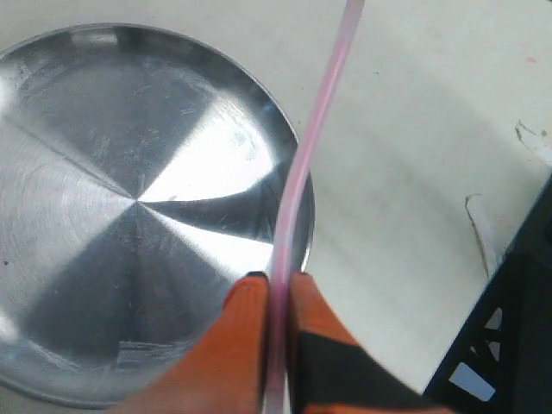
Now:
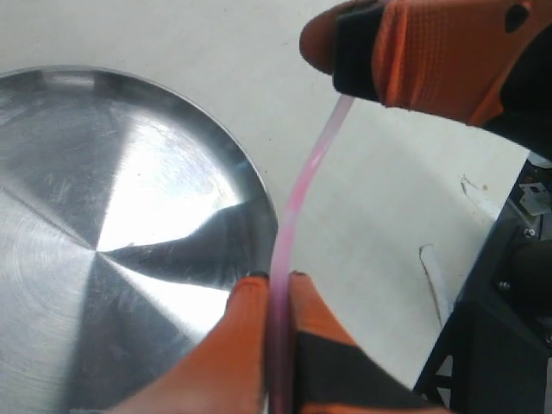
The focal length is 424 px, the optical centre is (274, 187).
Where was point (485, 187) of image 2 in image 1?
[543, 133]
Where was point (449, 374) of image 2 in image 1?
[498, 328]
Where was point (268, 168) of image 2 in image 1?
[302, 119]
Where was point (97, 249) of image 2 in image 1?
[138, 199]
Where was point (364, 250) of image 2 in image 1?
[404, 200]
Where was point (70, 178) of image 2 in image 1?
[110, 132]
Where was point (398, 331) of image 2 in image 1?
[439, 282]
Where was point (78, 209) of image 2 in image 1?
[119, 161]
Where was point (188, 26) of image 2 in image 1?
out of view
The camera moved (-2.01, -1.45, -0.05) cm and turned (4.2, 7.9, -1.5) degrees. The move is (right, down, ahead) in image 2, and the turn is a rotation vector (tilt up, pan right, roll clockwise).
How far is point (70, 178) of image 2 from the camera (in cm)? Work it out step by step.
Match in image 1: (110, 132)
Lens distortion: small
Corrected for the turn = (110, 132) rotated by (-4.2, -7.9, 1.5) degrees = (41, 156)
Shift in x = 41 − 70 = -29 px
Pixels from centre = 41 − 274 = -233 px
Depth = (focal length × move right − pixels from centre × move ahead) / shift = (424 × (-2.01) − (-233) × (-0.05)) / (-29) = (-852.24 − 11.65) / (-29) = -863.89 / (-29) = 29.8 cm
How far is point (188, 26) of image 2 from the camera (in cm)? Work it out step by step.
Match in image 1: out of view, so can't triangulate
Estimated depth ≈ 37.0 cm
